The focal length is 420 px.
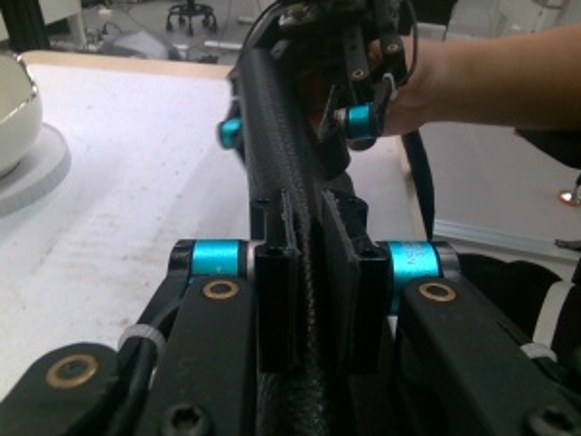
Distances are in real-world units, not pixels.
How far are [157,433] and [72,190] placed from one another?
34.7cm

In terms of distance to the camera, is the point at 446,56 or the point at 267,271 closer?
the point at 267,271

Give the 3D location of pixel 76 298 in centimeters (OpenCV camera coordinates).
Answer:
(-13.5, 5.0, 25.6)

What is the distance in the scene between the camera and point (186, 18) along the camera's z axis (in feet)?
10.92

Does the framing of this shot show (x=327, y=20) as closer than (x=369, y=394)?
No

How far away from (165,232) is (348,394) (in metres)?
0.25

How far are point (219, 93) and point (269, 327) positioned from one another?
49.3 centimetres

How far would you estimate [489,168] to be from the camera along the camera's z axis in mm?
1820

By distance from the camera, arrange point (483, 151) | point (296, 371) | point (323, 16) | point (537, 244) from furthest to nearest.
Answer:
point (483, 151), point (537, 244), point (323, 16), point (296, 371)

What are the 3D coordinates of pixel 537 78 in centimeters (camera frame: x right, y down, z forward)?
(18.3, -10.4, 32.0)

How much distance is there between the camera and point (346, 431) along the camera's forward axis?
82mm

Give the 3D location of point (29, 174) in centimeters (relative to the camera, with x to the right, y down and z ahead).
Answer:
(-21.7, -3.6, 33.6)

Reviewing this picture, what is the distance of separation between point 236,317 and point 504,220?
164.6cm

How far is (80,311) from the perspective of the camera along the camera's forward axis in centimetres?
24.7

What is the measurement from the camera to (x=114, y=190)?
0.35 metres

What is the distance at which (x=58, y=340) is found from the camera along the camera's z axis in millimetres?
230

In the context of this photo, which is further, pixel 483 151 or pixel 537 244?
pixel 483 151

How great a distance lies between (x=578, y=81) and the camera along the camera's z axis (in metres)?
0.32

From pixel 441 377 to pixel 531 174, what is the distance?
201.5cm

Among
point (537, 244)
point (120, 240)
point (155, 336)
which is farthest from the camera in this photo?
point (537, 244)

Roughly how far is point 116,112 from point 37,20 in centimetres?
62.2

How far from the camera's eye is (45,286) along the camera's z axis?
0.26 m

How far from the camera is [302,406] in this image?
0.277 feet
